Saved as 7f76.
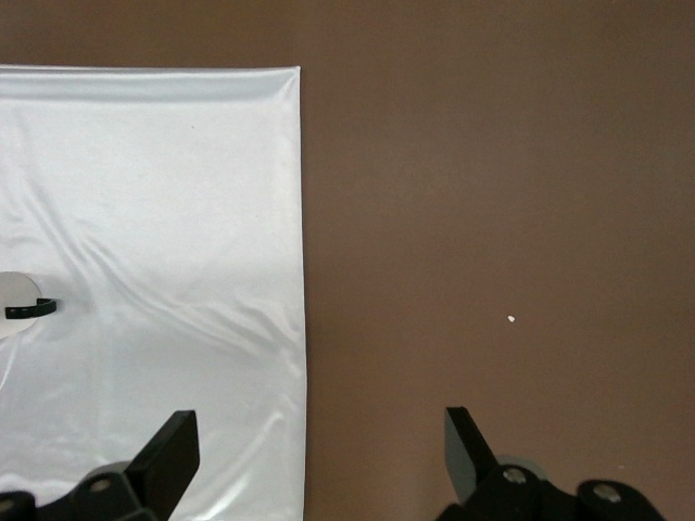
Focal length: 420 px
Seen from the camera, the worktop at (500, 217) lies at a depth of 59.4 centimetres.
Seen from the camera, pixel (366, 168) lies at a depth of 58.5 centimetres.
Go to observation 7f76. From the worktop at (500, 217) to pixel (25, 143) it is 66.8 centimetres.
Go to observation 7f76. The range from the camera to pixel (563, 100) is 57.7 centimetres.
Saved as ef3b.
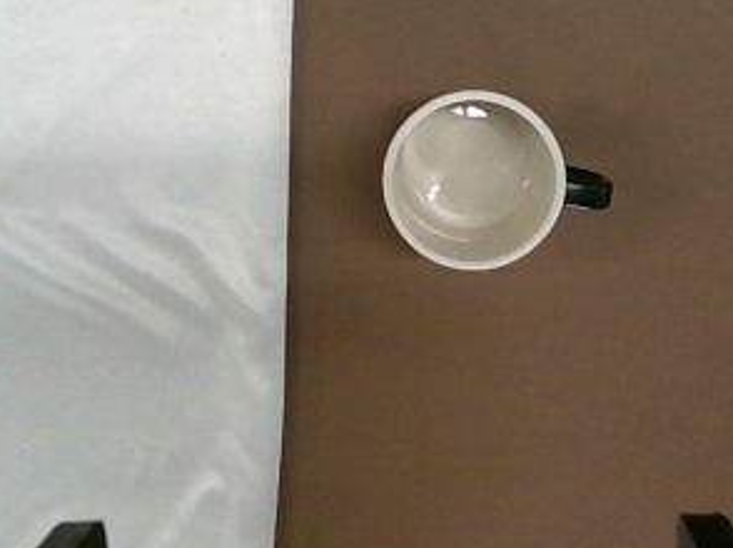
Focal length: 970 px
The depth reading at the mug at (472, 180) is 57.8 centimetres.
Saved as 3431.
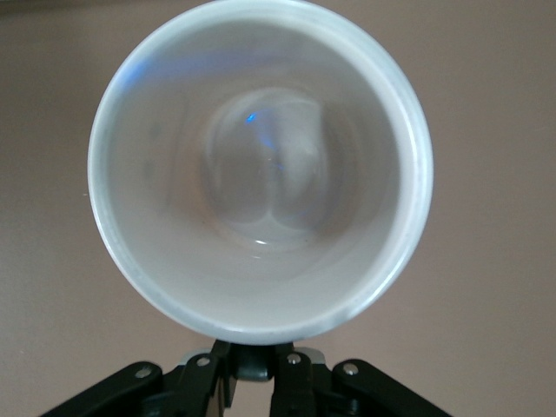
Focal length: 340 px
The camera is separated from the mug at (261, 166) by 17.9 centimetres.
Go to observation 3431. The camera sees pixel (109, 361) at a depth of 22.6 centimetres.
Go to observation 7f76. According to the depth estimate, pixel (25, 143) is 57.5 centimetres from the camera.
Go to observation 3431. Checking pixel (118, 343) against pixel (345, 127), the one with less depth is pixel (345, 127).
